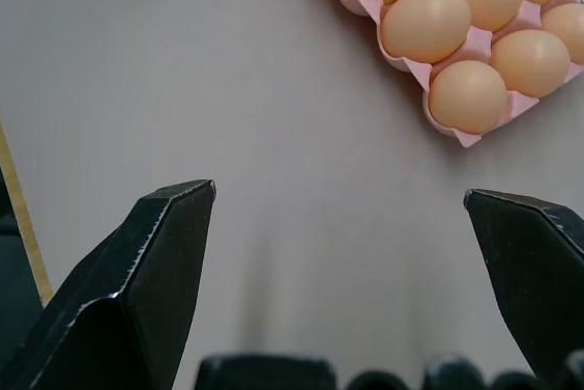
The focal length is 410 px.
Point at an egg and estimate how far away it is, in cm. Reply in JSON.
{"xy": [425, 26], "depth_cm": 21.1}
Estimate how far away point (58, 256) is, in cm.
17.8
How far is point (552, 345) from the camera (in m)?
0.071
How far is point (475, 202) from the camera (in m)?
0.099
